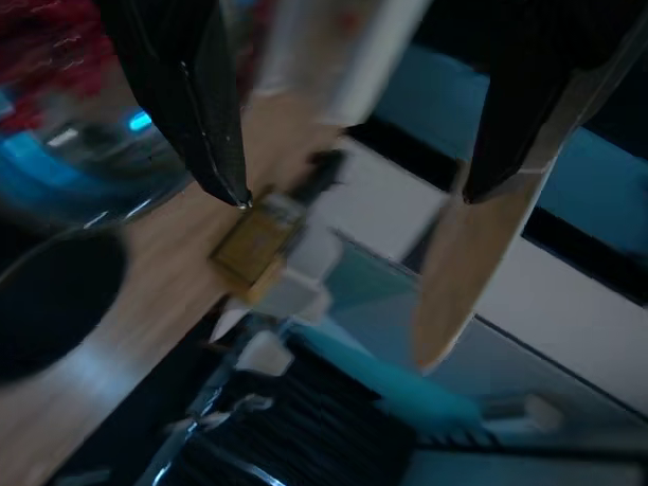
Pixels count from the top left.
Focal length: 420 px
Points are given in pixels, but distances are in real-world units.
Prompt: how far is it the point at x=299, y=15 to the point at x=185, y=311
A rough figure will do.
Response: ~40 centimeters

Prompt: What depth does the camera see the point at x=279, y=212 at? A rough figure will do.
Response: About 57 centimeters.

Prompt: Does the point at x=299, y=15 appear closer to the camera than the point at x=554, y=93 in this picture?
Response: no

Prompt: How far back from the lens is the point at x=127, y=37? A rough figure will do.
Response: About 6 centimeters from the camera.

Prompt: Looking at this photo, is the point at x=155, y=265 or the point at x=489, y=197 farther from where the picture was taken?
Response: That's the point at x=155, y=265.

